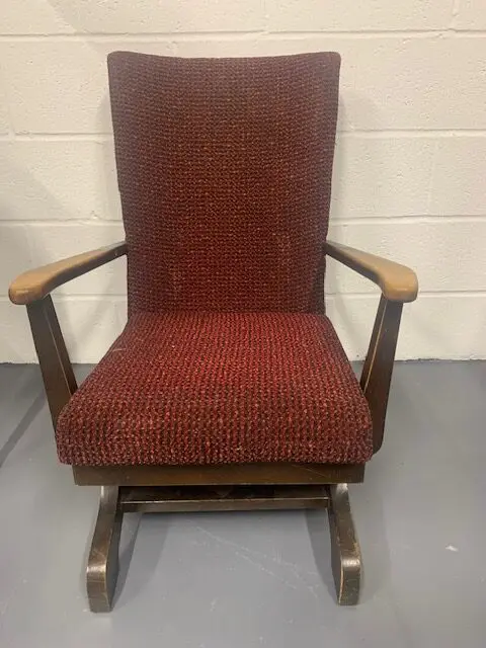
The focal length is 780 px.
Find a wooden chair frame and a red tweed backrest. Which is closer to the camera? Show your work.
Wooden chair frame: pixel (219, 478), depth ≈ 131.2 cm
Red tweed backrest: pixel (224, 179), depth ≈ 158.6 cm
Compare the depths: 131.2 < 158.6
Answer: wooden chair frame
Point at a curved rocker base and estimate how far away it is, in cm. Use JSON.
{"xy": [220, 502], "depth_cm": 148.7}
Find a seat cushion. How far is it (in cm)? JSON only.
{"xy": [220, 394], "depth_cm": 126.9}
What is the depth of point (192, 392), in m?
1.272
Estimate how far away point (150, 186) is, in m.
1.586
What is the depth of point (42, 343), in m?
1.289
